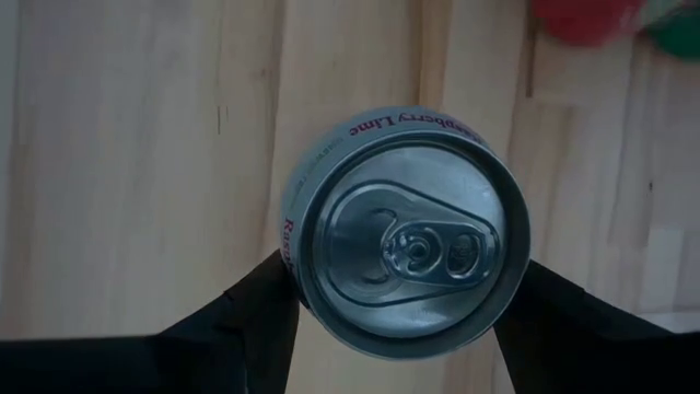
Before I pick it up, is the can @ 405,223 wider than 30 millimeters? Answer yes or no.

yes

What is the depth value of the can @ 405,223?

79 millimeters

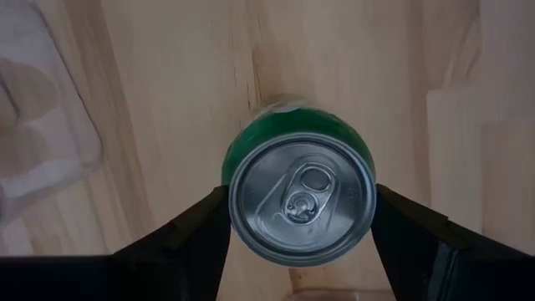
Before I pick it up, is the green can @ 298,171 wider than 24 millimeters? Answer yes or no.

yes

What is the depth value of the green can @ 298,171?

94 millimeters

